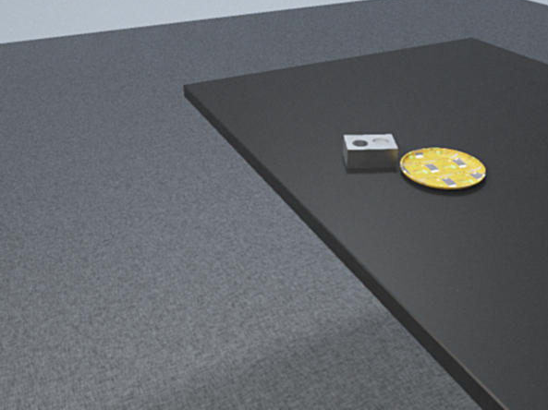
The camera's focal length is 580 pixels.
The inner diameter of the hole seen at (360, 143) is 2.7 cm.
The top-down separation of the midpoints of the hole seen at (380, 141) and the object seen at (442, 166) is 10.5 cm.
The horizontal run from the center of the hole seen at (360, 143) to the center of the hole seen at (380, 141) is 3.6 cm.
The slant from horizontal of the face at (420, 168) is 0°.
